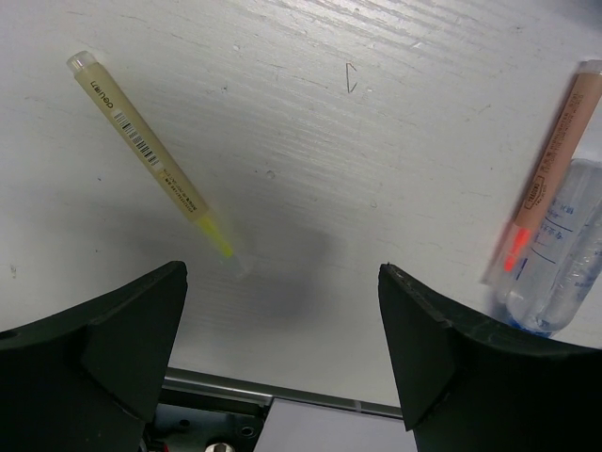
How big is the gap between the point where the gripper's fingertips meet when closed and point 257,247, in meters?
0.045

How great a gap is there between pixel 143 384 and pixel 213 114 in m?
0.111

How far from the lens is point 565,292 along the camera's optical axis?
187mm

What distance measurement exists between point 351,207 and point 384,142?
0.115ft

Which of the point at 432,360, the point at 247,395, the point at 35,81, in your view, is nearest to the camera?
the point at 432,360

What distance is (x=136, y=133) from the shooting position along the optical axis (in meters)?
0.154

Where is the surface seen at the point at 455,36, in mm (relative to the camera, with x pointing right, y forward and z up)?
(69, 156, 83)

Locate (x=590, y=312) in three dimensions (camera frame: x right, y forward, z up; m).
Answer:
(0.186, 0.229, -0.052)

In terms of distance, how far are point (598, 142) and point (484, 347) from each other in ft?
0.573

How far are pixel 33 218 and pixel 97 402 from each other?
0.130m

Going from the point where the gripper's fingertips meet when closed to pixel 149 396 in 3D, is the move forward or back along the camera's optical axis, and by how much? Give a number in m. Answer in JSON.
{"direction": "back", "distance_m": 0.036}

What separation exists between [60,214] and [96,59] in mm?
74

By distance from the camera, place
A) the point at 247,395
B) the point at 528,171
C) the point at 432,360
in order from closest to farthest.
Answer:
the point at 432,360 < the point at 528,171 < the point at 247,395

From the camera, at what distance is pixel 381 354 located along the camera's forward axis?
230 mm

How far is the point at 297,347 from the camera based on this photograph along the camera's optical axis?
0.222 meters

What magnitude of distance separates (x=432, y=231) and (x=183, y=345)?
15.4 centimetres

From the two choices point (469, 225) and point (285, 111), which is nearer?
point (285, 111)

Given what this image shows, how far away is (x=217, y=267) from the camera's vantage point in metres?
0.195

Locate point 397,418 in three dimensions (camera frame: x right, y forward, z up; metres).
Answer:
(0.072, 0.254, -0.131)

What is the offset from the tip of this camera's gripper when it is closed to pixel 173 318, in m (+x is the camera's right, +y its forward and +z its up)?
(-0.039, -0.013, -0.016)

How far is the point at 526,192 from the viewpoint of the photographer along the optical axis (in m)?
0.189

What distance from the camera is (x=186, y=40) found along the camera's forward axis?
150mm

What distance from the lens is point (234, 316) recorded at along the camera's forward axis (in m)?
0.209

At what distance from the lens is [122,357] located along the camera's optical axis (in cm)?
9.6

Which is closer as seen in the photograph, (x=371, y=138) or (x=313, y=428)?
(x=371, y=138)

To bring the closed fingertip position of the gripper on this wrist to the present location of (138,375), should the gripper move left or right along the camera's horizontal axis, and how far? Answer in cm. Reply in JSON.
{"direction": "left", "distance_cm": 4.0}
